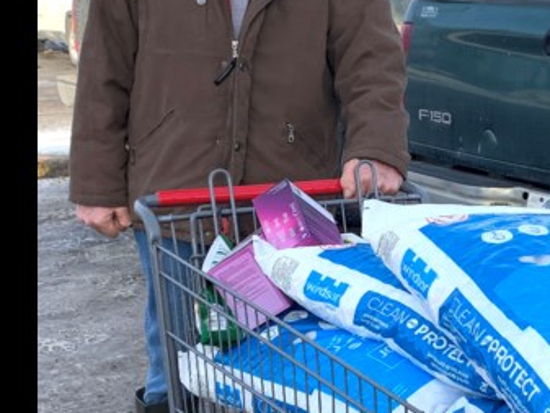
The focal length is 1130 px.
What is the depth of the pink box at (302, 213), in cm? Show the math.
Opposite edges: (257, 221), (336, 221)
True span ≈ 15.5 cm
Apparent span = 336 − 257 = 79 px
Distance from the camera = focal length × true span / apparent span = 1130 × 15.5 / 79 = 221.7 cm
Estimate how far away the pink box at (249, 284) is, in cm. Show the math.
Opposite edges: (233, 248), (277, 318)
True span ≈ 15.6 cm
Apparent span = √((277 − 233)² + (318 − 248)²) = 83 px
Distance from the camera = focal length × true span / apparent span = 1130 × 15.6 / 83 = 212.4 cm
